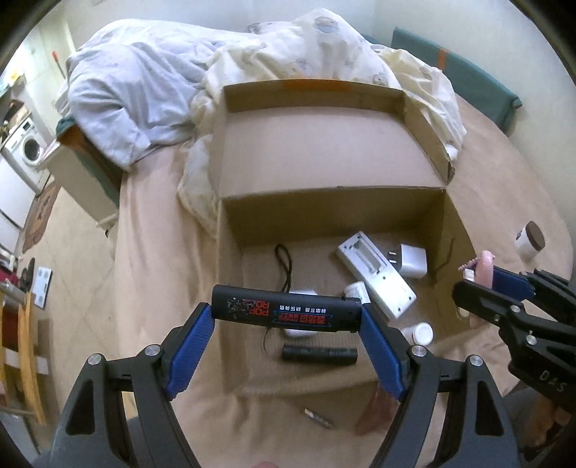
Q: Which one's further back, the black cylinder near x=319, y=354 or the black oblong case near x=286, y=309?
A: the black cylinder
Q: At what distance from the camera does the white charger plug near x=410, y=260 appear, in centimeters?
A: around 26.6 centimeters
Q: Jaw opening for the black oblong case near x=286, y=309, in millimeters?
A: around 19 millimeters
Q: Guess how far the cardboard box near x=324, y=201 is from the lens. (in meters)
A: around 0.237 meters
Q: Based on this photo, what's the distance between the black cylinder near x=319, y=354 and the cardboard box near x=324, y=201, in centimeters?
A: around 17.1 centimeters
